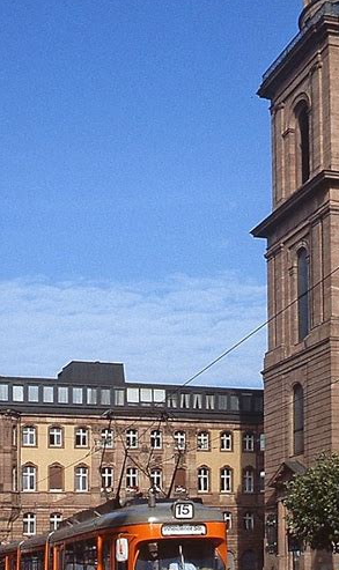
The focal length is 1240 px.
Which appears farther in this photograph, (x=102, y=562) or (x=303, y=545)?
(x=303, y=545)

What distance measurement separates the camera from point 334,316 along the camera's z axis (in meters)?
70.5

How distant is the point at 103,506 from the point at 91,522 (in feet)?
8.11

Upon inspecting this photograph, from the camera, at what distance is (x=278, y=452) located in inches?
3031

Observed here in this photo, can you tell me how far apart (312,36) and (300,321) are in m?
17.5

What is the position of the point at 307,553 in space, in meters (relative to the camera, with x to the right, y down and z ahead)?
(7.62, 14.85, 68.06)

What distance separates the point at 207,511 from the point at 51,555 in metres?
8.96

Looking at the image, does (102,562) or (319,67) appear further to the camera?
(319,67)

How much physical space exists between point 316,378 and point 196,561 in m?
51.2

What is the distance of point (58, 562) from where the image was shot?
27830mm

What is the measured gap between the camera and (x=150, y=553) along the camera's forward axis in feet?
68.1

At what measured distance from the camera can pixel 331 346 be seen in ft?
229

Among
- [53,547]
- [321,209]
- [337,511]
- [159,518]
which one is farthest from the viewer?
[321,209]

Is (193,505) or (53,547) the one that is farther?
(53,547)

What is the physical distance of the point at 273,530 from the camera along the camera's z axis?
246ft

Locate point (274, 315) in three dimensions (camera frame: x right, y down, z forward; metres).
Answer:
(6.78, 1.94, 79.58)

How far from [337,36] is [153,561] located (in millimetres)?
58848

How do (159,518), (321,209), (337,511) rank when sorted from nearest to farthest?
(159,518)
(337,511)
(321,209)

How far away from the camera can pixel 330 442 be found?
68.7 meters

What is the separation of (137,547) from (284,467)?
5421 centimetres

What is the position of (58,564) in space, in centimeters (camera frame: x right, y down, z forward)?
(-251, 633, 2780)

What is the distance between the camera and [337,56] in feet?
246

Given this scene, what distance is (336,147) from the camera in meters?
73.5
